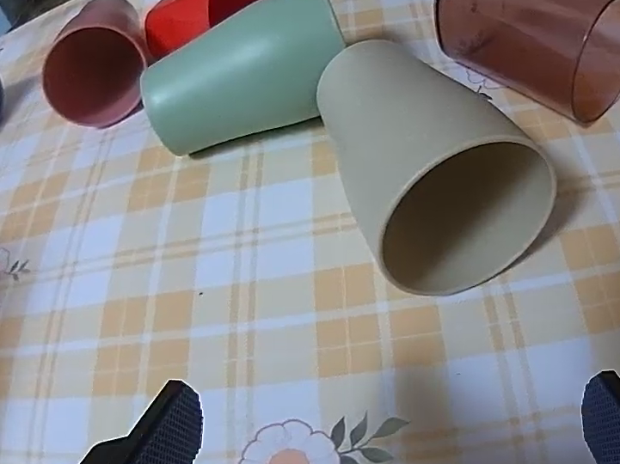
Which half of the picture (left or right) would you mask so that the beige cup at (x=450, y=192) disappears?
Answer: right
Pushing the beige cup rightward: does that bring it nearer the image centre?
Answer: no
